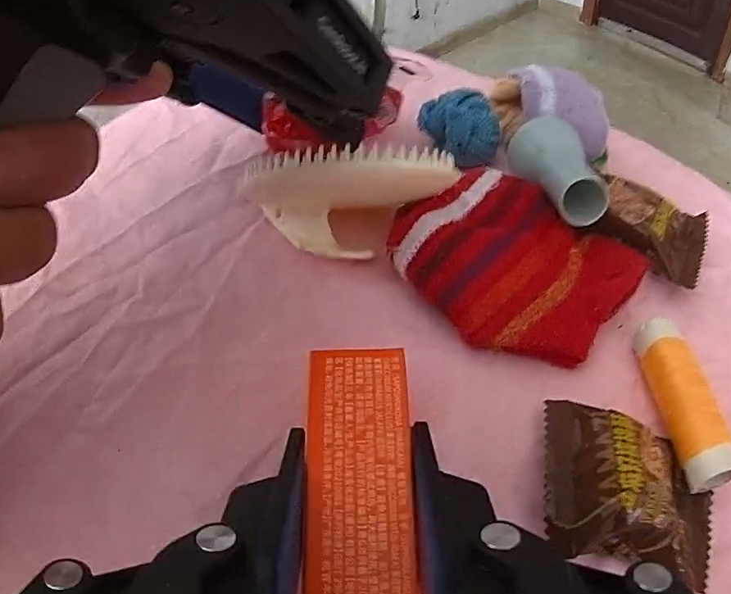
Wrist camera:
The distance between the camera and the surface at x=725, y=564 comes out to 101 millimetres.
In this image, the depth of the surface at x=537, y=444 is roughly 131 millimetres.
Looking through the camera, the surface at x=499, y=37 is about 2163 millimetres away.
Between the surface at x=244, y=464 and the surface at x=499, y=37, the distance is 2520 millimetres.
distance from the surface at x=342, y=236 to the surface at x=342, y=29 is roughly 79 millimetres
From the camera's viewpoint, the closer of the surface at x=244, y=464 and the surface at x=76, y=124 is the surface at x=76, y=124.
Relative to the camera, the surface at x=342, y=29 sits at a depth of 105 millimetres.
